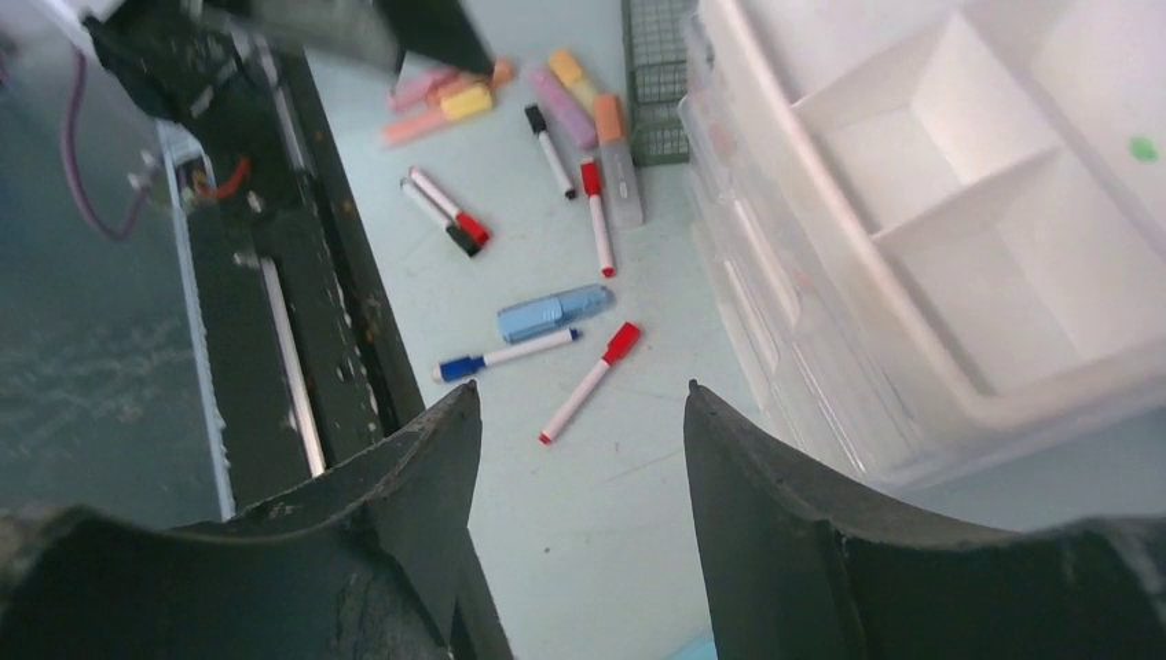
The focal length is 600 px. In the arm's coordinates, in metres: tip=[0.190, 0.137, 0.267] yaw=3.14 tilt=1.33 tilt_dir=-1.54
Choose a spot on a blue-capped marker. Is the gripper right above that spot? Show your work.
Blue-capped marker: at (483, 360)
Going straight down, the gripper lands at: (645, 522)
Offset right in the picture ≈ -0.113 m
Offset up in the picture ≈ 0.116 m
Picture right, in the arm's axes = (cos(yaw), sin(yaw)) = (cos(3.14), sin(3.14)) = (-1.000, 0.002)
Picture up, in the arm's axes = (-sin(yaw), cos(yaw)) = (-0.002, -1.000)
Move = offset right · picture right + offset up · picture up = -0.113 · (-1.000, 0.002) + 0.116 · (-0.002, -1.000) = (0.113, -0.116) m
Target = tip + move = (0.190, 0.137) + (0.113, -0.116) = (0.303, 0.021) m
Length of the move = √(0.113² + (-0.116)²) = 0.162 m
Lined up (within 0.02 m)? 0.162 ≥ 0.02, so no
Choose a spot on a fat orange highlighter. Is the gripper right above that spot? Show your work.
Fat orange highlighter: at (620, 189)
Going straight down, the gripper lands at: (645, 522)
Offset right in the picture ≈ -0.006 m
Offset up in the picture ≈ 0.251 m
Picture right, in the arm's axes = (cos(yaw), sin(yaw)) = (cos(3.14), sin(3.14)) = (-1.000, 0.002)
Picture up, in the arm's axes = (-sin(yaw), cos(yaw)) = (-0.002, -1.000)
Move = offset right · picture right + offset up · picture up = -0.006 · (-1.000, 0.002) + 0.251 · (-0.002, -1.000) = (0.005, -0.251) m
Target = tip + move = (0.190, 0.137) + (0.005, -0.251) = (0.195, -0.114) m
Length of the move = √(0.005² + (-0.251)²) = 0.251 m
Lined up (within 0.02 m)? 0.251 ≥ 0.02, so no
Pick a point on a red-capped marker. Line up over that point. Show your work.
Red-capped marker: at (624, 337)
Going straight down, the gripper lands at: (645, 522)
Offset right in the picture ≈ -0.008 m
Offset up in the picture ≈ 0.125 m
Picture right, in the arm's axes = (cos(yaw), sin(yaw)) = (cos(3.14), sin(3.14)) = (-1.000, 0.002)
Picture up, in the arm's axes = (-sin(yaw), cos(yaw)) = (-0.002, -1.000)
Move = offset right · picture right + offset up · picture up = -0.008 · (-1.000, 0.002) + 0.125 · (-0.002, -1.000) = (0.008, -0.125) m
Target = tip + move = (0.190, 0.137) + (0.008, -0.125) = (0.198, 0.012) m
Length of the move = √(0.008² + (-0.125)²) = 0.125 m
Lined up before the move (within 0.02 m)? 0.125 ≥ 0.02, so no
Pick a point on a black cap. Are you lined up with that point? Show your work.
Black cap: at (536, 117)
Going straight down, the gripper lands at: (645, 522)
Offset right in the picture ≈ -0.078 m
Offset up in the picture ≈ 0.338 m
Picture right, in the arm's axes = (cos(yaw), sin(yaw)) = (cos(3.14), sin(3.14)) = (-1.000, 0.002)
Picture up, in the arm's axes = (-sin(yaw), cos(yaw)) = (-0.002, -1.000)
Move = offset right · picture right + offset up · picture up = -0.078 · (-1.000, 0.002) + 0.338 · (-0.002, -1.000) = (0.077, -0.338) m
Target = tip + move = (0.190, 0.137) + (0.077, -0.338) = (0.267, -0.201) m
Length of the move = √(0.077² + (-0.338)²) = 0.347 m
Lined up (within 0.02 m)? 0.347 ≥ 0.02, so no
